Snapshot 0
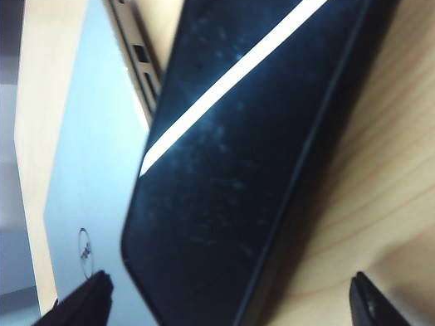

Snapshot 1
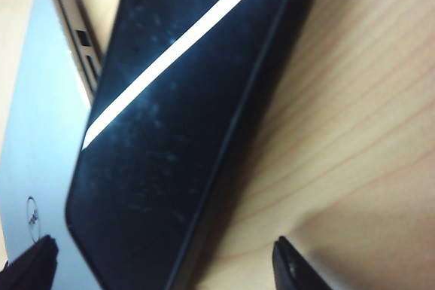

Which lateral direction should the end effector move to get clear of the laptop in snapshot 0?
Right
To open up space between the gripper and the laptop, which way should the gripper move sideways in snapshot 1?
Right
